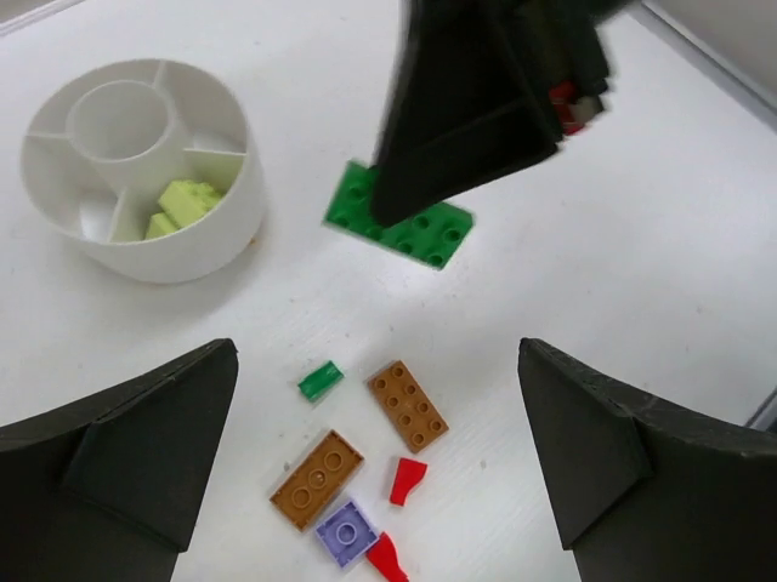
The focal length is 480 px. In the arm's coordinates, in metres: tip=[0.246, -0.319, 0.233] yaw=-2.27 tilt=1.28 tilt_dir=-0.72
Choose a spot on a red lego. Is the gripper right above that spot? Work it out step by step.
Red lego: pixel (410, 472)
Going straight down, the gripper lands at: (365, 432)
Offset right in the image ≈ 0.032 m
Offset up in the image ≈ -0.029 m
Image right, in the arm's axes = (cos(yaw), sin(yaw)) = (cos(-2.27), sin(-2.27)) = (-0.644, -0.765)
Image up, in the arm's axes = (-sin(yaw), cos(yaw)) = (0.765, -0.644)
Move = offset right × image right + offset up × image up = 0.032 × (-0.644, -0.765) + (-0.029) × (0.765, -0.644) = (-0.043, -0.006) m
New position = tip + move = (0.246, -0.319) + (-0.043, -0.006) = (0.203, -0.325) m
Length of the move = √((-0.043)² + (-0.006)²) = 0.043 m
Lined up (within 0.02 m)? 0.043 ≥ 0.02, so no
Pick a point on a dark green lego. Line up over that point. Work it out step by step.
Dark green lego: pixel (328, 375)
Going straight down, the gripper lands at: (365, 432)
Offset right in the image ≈ -0.028 m
Offset up in the image ≈ 0.039 m
Image right, in the arm's axes = (cos(yaw), sin(yaw)) = (cos(-2.27), sin(-2.27)) = (-0.644, -0.765)
Image up, in the arm's axes = (-sin(yaw), cos(yaw)) = (0.765, -0.644)
Move = offset right × image right + offset up × image up = -0.028 × (-0.644, -0.765) + 0.039 × (0.765, -0.644) = (0.048, -0.004) m
New position = tip + move = (0.246, -0.319) + (0.048, -0.004) = (0.294, -0.323) m
Length of the move = √(0.048² + (-0.004)²) = 0.048 m
Lined up before moving (within 0.02 m)? 0.048 ≥ 0.02, so no
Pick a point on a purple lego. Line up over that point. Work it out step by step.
Purple lego: pixel (346, 534)
Going straight down, the gripper lands at: (365, 432)
Offset right in the image ≈ -0.012 m
Offset up in the image ≈ -0.068 m
Image right, in the arm's axes = (cos(yaw), sin(yaw)) = (cos(-2.27), sin(-2.27)) = (-0.644, -0.765)
Image up, in the arm's axes = (-sin(yaw), cos(yaw)) = (0.765, -0.644)
Move = offset right × image right + offset up × image up = -0.012 × (-0.644, -0.765) + (-0.068) × (0.765, -0.644) = (-0.044, 0.053) m
New position = tip + move = (0.246, -0.319) + (-0.044, 0.053) = (0.202, -0.266) m
Length of the move = √((-0.044)² + 0.053²) = 0.069 m
Lined up before moving (within 0.02 m)? 0.069 ≥ 0.02, so no
